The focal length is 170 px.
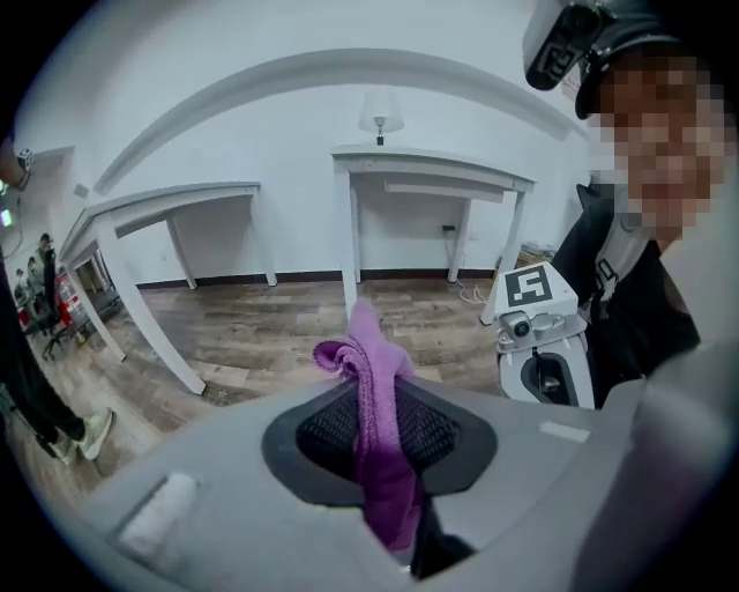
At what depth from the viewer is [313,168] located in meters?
0.896

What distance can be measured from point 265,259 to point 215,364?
2.595ft

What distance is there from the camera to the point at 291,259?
1.196 m

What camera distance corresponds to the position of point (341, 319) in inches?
36.27

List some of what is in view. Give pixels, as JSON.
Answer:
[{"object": "cloth", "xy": [375, 416]}]

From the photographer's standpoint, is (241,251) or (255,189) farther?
(241,251)

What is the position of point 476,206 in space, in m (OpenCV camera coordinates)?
(0.724, -0.593, 1.036)

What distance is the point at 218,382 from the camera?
21.63 inches

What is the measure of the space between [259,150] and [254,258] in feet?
2.464

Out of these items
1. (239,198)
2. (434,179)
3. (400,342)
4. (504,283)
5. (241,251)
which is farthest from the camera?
(241,251)

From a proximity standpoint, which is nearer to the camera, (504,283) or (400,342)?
(504,283)

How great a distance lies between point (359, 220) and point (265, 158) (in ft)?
2.403

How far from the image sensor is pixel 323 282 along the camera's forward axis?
4.166 feet

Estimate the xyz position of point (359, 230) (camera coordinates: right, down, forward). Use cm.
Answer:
(-7.8, -40.0, 110.3)

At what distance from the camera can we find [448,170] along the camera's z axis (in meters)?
0.477

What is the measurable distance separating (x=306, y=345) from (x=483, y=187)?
3.286 ft

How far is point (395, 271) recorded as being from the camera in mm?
1264

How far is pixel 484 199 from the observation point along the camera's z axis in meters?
0.583
